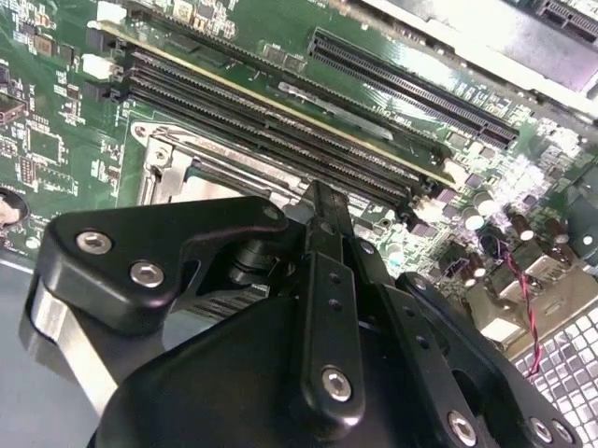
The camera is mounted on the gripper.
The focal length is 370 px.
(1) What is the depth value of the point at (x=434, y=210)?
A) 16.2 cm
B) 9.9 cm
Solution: A) 16.2 cm
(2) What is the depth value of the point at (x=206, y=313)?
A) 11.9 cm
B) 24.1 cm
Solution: B) 24.1 cm
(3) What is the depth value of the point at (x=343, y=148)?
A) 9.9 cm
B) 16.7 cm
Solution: B) 16.7 cm
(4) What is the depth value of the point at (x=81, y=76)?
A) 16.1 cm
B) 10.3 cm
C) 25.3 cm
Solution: A) 16.1 cm
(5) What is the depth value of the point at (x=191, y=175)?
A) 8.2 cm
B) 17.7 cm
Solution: B) 17.7 cm
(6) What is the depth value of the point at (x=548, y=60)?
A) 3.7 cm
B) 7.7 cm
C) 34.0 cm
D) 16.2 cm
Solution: B) 7.7 cm
